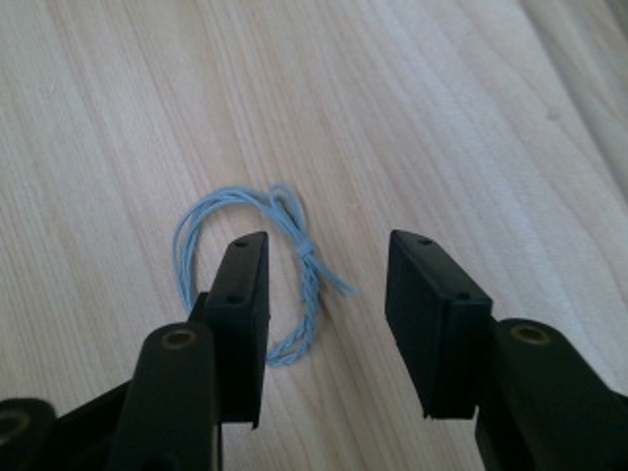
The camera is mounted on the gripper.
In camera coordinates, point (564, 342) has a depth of 7 cm.
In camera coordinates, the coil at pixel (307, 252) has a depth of 14 cm.
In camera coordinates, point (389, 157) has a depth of 15 cm.
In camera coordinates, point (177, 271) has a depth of 15 cm.
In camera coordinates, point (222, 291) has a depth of 8 cm.
